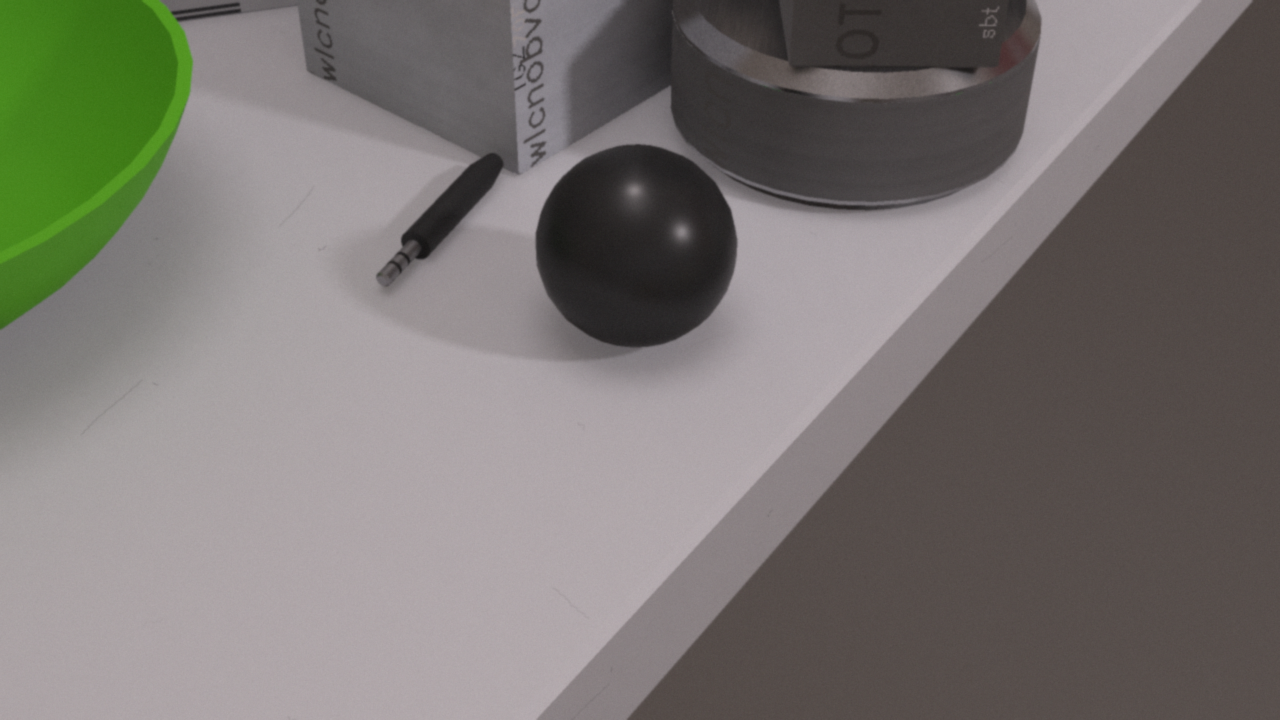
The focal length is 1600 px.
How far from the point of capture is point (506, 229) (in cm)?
35.4

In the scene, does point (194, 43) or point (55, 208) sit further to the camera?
point (194, 43)

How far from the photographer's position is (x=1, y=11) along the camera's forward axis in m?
0.372

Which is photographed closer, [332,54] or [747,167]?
[747,167]

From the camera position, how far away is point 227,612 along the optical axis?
0.875 ft

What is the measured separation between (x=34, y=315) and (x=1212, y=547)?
1.367 meters

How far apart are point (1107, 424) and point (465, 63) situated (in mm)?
1389

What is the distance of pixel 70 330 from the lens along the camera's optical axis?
0.325m

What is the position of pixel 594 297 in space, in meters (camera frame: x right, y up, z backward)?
(-0.009, 0.012, -0.300)

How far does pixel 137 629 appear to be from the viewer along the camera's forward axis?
0.264 meters

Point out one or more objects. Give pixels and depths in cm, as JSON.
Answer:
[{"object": "ball", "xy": [636, 245], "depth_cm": 29.5}]

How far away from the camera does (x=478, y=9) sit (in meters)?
0.350

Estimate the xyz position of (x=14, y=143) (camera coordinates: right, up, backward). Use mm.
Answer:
(-143, 50, -366)

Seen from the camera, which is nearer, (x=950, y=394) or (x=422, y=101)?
(x=422, y=101)

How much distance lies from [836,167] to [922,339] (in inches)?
1.65

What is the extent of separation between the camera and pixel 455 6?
355 mm

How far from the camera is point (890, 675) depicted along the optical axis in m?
1.387

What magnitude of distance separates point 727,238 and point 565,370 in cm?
4.2
